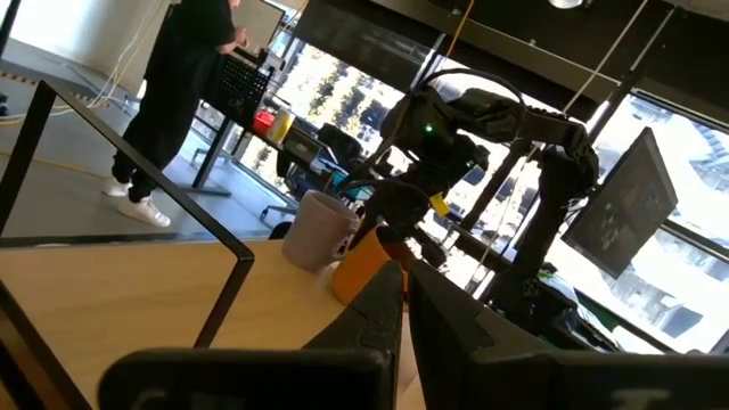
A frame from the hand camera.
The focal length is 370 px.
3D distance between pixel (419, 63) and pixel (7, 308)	3.4 meters
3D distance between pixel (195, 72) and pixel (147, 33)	2.5 meters
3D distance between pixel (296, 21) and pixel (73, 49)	2.1 meters
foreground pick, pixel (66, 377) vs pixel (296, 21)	pixel (66, 377)
